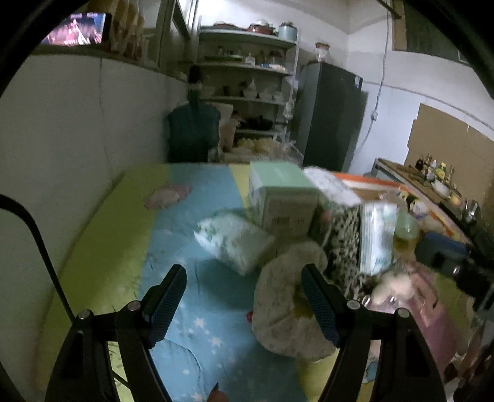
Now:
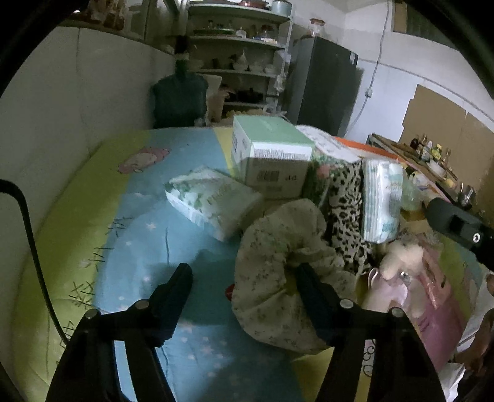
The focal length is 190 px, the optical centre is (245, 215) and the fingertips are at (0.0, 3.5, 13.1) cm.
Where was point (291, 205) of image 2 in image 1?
[299, 247]
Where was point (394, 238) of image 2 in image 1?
[388, 269]
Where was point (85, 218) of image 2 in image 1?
[118, 248]
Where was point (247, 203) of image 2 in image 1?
[263, 245]
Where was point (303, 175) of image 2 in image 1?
[309, 218]
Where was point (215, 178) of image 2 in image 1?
[237, 223]
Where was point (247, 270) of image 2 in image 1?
[264, 298]
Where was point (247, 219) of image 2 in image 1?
[263, 257]
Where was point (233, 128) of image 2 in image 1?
[250, 173]
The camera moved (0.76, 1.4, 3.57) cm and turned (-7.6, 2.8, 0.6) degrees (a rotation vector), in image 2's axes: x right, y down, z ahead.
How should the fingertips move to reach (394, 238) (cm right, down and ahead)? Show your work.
In image 1: (388, 269)
Lens distortion: too large to triangulate
Depth by eye ≈ 14.1 cm
Right of the camera ≈ 14.4 cm
Down from the camera ≈ 2.2 cm
Offset = (right, down, depth) - fingertips = (14.4, 2.2, 14.1) - (0.0, 3.5, 13.1) = (14.4, -1.3, 1.0) cm
If I closed now, would that point be between the fingertips? no
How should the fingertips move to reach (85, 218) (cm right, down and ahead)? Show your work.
In image 1: (118, 248)
Lens distortion: too large to triangulate
Depth by eye ≈ 14.7 cm
Right of the camera ≈ -16.8 cm
Down from the camera ≈ 0.2 cm
Offset = (right, down, depth) - fingertips = (-16.8, 0.2, 14.7) - (0.0, 3.5, 13.1) = (-16.8, -3.3, 1.6) cm
If I closed now, would that point be between the fingertips? no
